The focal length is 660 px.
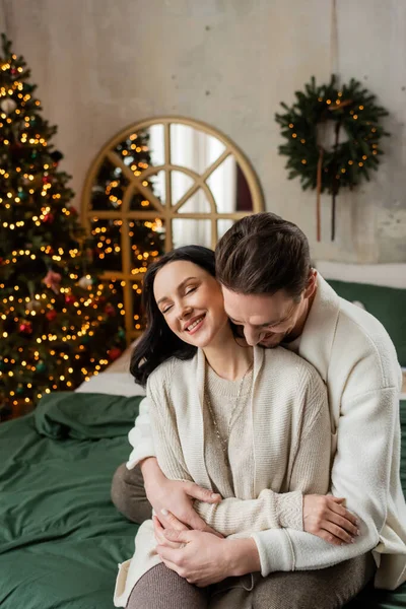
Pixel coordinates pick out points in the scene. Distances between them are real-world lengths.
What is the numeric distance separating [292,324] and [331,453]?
29 centimetres

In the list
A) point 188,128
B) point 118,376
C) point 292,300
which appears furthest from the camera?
point 188,128

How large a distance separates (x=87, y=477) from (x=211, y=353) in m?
0.85

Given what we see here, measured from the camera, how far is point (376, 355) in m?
1.33

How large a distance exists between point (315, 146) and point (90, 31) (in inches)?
58.3

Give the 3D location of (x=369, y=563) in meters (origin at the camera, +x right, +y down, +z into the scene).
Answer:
(0.36, 0.56, 1.42)

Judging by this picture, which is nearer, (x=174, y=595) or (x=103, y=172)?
(x=174, y=595)

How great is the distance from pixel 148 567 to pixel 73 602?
9.0 inches

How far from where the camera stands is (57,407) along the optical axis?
2439mm

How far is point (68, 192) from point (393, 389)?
2.42 metres

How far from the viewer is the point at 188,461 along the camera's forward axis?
1446 mm

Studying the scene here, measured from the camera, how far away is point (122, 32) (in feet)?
12.4

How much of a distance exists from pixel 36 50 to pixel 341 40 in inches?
69.6

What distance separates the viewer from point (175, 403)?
1.46 meters

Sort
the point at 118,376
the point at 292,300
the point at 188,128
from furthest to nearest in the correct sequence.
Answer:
the point at 188,128 > the point at 118,376 > the point at 292,300

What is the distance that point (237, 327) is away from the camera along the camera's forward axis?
4.88 ft

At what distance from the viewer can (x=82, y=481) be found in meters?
2.06

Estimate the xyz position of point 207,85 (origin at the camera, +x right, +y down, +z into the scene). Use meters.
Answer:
(0.03, -1.23, 3.72)

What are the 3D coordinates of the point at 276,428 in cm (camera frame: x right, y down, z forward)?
(15, 26, 138)

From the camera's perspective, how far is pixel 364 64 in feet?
11.5

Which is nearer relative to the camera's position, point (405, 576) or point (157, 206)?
point (405, 576)

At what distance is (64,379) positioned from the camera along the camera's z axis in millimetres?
3439

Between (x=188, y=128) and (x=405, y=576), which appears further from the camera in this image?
(x=188, y=128)
